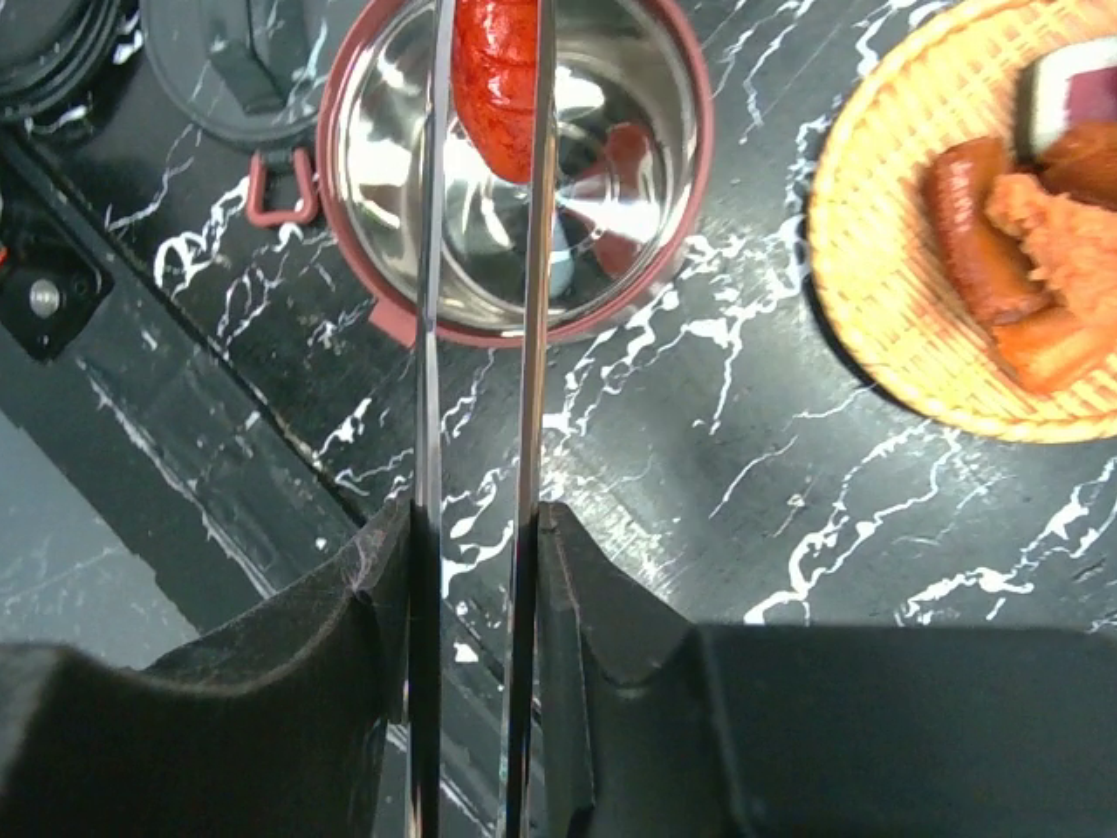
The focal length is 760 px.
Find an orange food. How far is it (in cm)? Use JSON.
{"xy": [1112, 257], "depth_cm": 25.1}
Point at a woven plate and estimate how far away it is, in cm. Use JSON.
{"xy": [936, 96], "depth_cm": 30.3}
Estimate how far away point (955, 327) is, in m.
0.311
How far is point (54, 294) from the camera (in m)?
0.425
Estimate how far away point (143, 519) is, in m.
0.431
